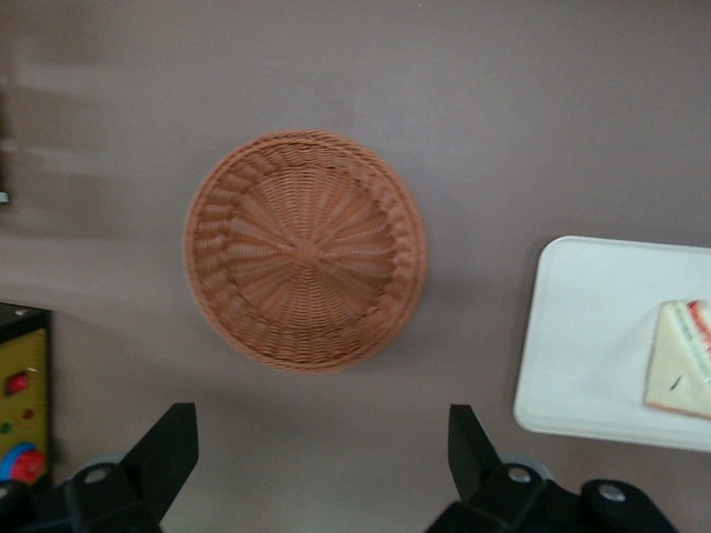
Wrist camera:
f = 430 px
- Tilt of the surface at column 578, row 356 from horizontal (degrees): 0
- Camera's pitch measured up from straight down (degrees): 11
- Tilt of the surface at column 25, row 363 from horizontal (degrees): 89
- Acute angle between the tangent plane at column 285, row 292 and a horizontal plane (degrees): 2
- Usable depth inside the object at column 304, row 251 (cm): 4.6
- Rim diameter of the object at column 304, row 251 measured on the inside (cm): 27.6
